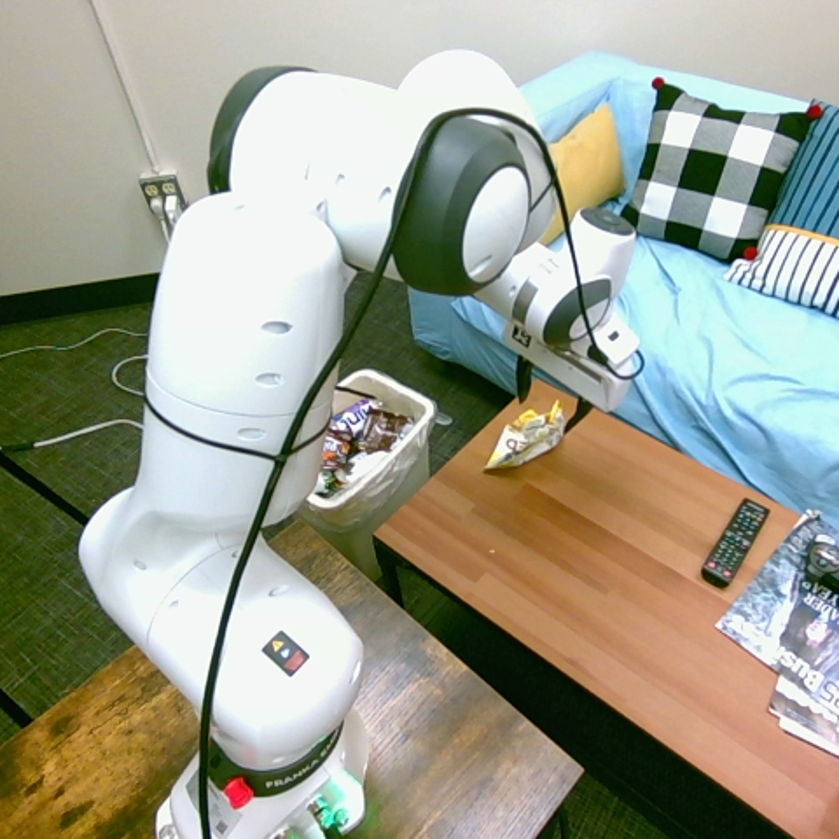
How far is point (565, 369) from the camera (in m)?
0.938
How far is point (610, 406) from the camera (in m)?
0.914
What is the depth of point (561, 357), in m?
0.931
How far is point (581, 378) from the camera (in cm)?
92.6
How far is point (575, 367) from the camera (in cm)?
92.3
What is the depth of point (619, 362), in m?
0.863
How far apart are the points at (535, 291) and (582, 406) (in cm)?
25.9
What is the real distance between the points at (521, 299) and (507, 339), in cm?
22.5
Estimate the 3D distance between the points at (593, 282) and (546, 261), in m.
0.058
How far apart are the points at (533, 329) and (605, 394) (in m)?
0.190
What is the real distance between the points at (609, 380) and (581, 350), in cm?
5.4
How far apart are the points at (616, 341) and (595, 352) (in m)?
0.032
